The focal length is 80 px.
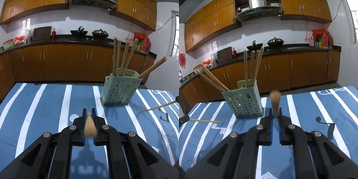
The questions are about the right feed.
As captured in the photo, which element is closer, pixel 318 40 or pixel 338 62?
pixel 338 62

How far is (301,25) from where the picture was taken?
55.85 inches

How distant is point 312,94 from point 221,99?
1.795 metres

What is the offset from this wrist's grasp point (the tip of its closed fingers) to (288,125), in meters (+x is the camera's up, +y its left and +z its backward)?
(0.002, -0.007, 0.054)

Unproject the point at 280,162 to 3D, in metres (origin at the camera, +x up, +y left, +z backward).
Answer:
(-0.197, -0.027, -0.166)

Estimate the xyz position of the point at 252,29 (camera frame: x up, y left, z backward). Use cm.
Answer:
(130.2, 36.9, -149.0)

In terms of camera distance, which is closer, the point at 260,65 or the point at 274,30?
the point at 260,65

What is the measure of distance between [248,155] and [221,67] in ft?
5.232

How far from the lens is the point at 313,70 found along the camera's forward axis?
1.373 metres

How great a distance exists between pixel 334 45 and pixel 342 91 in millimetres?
1718

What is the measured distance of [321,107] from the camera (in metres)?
0.309

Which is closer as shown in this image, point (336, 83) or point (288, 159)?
point (288, 159)

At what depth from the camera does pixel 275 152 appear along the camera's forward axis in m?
0.195

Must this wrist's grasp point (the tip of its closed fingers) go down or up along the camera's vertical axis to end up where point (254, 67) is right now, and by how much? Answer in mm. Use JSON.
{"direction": "up", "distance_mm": 93}

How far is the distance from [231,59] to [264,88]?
0.970 m

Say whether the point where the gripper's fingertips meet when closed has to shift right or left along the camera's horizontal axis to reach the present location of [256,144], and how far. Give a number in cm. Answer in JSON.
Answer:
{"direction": "left", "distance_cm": 2.2}

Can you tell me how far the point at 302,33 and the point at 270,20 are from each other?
772 mm

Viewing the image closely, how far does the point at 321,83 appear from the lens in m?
1.570

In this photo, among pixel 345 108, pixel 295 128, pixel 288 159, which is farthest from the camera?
pixel 345 108

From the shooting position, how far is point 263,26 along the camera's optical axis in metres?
1.462

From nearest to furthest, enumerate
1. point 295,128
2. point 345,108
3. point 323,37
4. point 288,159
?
point 295,128 < point 288,159 < point 345,108 < point 323,37

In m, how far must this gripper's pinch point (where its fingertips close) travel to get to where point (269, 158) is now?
0.165

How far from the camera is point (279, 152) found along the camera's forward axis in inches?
7.57

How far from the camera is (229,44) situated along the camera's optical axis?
1617 mm

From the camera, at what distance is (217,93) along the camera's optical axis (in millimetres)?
1583

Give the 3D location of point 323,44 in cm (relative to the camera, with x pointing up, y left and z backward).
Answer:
(96.2, -114.0, -130.7)

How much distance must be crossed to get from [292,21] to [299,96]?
1.873m
